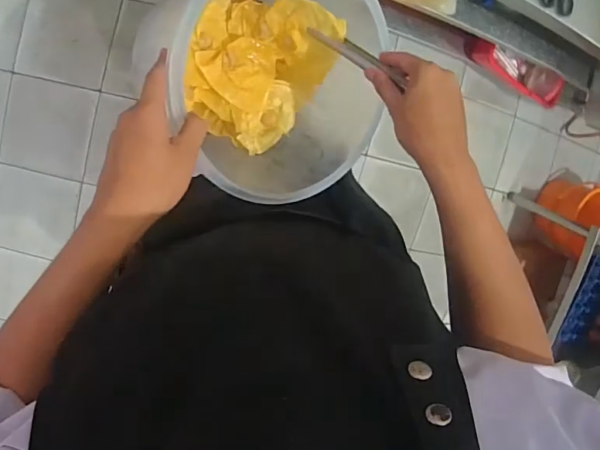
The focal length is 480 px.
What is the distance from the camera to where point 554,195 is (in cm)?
188.0

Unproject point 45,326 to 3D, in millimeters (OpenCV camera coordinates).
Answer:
(-213, 94, 361)

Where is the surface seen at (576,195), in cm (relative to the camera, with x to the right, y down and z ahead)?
(121.4, -8.3, 182.1)

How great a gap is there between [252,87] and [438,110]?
0.895 feet

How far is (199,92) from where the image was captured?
2.008 feet

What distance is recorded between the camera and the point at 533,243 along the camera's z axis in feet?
6.216

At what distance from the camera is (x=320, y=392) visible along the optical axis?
0.239 m

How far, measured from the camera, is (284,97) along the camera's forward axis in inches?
26.17

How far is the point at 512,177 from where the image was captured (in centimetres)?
189.0

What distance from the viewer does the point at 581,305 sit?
4.512ft

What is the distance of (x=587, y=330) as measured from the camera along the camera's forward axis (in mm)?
1377

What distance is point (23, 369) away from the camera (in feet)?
1.152

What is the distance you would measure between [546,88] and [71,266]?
158.7 centimetres

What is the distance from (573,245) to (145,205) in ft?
5.762

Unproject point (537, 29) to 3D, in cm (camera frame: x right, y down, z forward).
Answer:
(65.9, -48.7, 108.4)

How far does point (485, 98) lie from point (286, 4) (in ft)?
4.501

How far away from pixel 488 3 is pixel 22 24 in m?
1.367
